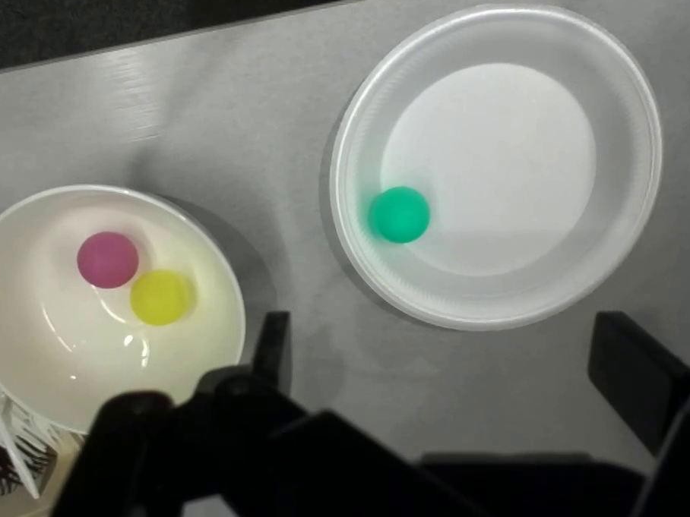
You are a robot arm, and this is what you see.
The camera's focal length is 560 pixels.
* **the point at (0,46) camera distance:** 1.08 m
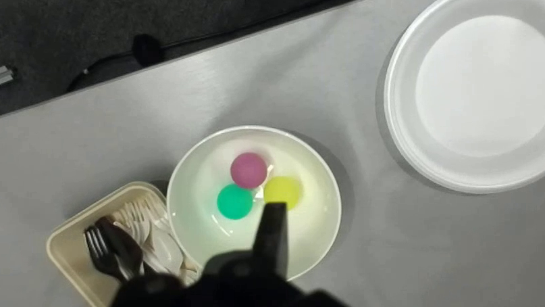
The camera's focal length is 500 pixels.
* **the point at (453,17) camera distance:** 0.49 m
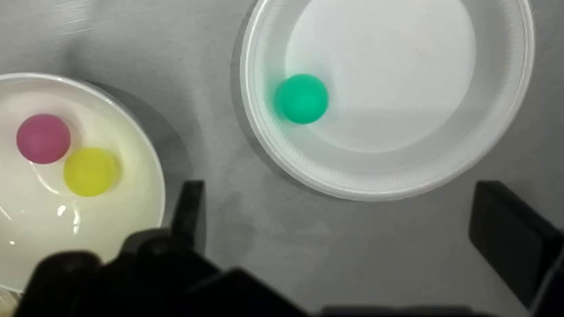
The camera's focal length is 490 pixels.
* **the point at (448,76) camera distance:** 0.42 m
